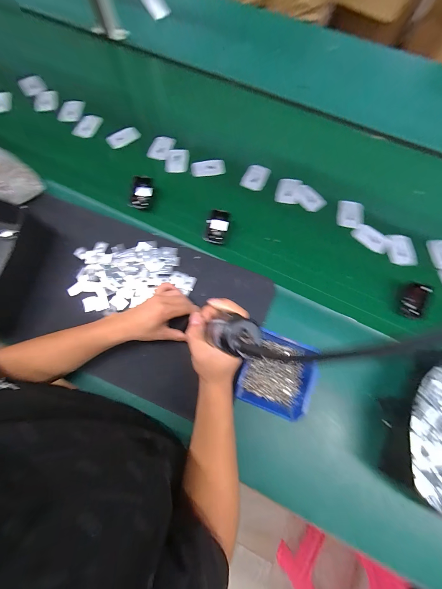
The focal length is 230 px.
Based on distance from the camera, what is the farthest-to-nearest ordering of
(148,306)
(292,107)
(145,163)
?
(292,107) > (145,163) > (148,306)

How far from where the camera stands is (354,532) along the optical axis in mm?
369

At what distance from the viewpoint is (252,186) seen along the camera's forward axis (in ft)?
1.84

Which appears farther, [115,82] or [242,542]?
[242,542]

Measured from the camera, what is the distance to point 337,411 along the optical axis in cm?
43.5

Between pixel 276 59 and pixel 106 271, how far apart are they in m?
0.87

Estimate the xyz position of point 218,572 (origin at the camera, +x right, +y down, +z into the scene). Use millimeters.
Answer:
(-3, 279, 236)

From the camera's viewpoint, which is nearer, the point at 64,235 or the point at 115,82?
the point at 64,235

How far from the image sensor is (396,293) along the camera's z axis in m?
0.48

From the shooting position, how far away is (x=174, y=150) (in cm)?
59.2

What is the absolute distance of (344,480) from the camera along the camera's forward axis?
0.40 metres

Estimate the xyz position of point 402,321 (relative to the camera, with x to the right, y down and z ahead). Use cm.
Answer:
(35.9, 5.3, 46.5)

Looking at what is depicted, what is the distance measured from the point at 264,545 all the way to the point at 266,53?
1803 millimetres

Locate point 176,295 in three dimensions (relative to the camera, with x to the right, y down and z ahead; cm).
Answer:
(-8.0, 0.2, 42.6)

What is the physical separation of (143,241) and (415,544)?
681 mm

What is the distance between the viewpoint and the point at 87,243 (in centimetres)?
49.1

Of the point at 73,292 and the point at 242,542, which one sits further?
the point at 242,542

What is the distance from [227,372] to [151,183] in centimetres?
45.0

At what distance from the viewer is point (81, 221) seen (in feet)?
1.63

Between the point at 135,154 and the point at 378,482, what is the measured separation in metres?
0.85

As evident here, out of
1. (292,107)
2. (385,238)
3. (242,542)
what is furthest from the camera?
(242,542)

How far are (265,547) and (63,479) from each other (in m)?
1.21

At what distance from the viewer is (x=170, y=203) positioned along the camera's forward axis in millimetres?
557
